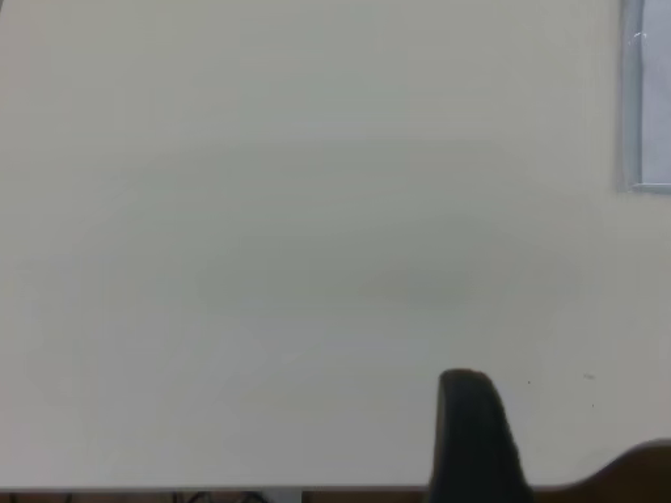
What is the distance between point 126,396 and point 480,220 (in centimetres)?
24.6

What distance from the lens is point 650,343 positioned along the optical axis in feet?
1.550

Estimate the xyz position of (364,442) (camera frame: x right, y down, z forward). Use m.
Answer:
(0.017, 0.109, 0.461)

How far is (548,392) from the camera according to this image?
464mm

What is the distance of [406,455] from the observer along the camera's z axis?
1.494 ft

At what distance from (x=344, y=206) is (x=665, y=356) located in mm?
215

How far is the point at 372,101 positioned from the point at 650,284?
8.66 inches

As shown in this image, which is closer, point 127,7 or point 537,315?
point 537,315

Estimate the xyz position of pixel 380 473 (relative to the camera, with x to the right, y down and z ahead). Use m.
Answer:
(0.025, 0.124, 0.452)

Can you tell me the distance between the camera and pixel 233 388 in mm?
482

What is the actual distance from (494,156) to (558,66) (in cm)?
8.7

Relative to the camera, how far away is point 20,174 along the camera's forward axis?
564 millimetres

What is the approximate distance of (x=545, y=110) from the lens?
54.9 centimetres

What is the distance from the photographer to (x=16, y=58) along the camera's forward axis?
61.0cm

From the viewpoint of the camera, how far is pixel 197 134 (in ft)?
1.854

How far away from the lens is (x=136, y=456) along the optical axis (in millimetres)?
469

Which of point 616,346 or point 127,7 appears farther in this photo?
point 127,7

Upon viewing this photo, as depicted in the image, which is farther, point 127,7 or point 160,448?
point 127,7

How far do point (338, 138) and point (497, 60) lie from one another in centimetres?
12.7

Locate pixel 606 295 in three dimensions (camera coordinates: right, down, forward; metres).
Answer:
(0.163, 0.027, 0.488)

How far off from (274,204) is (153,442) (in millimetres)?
169
